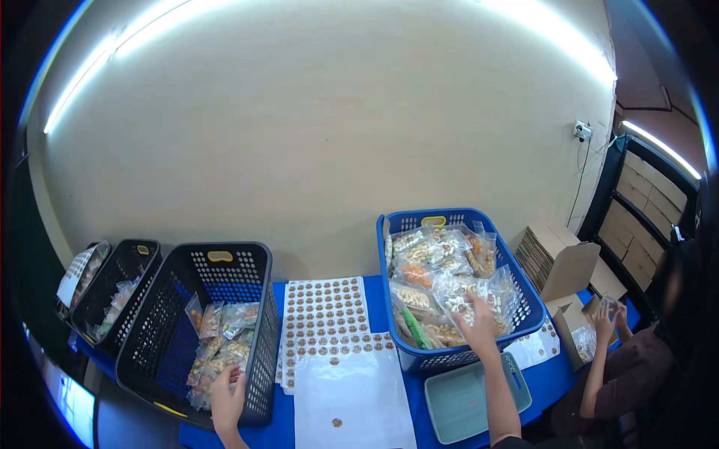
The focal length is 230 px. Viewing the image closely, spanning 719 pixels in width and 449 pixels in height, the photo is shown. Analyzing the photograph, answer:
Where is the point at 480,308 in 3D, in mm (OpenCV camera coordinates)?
(235, 162, 400)

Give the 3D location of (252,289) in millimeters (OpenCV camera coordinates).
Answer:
(-403, 222, 743)

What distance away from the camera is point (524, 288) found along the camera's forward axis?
0.557 metres

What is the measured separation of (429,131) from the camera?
2.514 feet

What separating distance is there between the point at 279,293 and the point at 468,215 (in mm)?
866

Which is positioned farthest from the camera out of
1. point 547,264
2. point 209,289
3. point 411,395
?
point 547,264

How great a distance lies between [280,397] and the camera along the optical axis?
54.0 centimetres

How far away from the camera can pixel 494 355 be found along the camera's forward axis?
1.086 ft

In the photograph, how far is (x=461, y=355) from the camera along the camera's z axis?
49.8cm

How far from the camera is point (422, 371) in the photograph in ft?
1.834

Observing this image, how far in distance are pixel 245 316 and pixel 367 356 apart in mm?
443

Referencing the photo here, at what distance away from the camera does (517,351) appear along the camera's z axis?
0.634 metres

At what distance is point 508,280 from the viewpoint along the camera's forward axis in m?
0.618

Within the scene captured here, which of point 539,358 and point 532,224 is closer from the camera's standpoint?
point 539,358

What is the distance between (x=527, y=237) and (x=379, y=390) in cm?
101.8

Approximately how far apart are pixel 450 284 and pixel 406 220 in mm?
306

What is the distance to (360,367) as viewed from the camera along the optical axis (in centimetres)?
65.6

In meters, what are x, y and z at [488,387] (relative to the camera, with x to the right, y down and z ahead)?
(0.247, 0.315, 0.318)

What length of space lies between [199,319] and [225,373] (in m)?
0.507

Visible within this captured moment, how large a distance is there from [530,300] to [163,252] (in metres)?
1.329

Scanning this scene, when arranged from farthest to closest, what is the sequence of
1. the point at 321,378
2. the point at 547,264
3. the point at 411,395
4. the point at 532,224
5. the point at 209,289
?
the point at 532,224 → the point at 547,264 → the point at 209,289 → the point at 321,378 → the point at 411,395

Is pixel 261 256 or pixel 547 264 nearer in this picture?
pixel 261 256

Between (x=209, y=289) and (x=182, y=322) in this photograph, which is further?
(x=209, y=289)
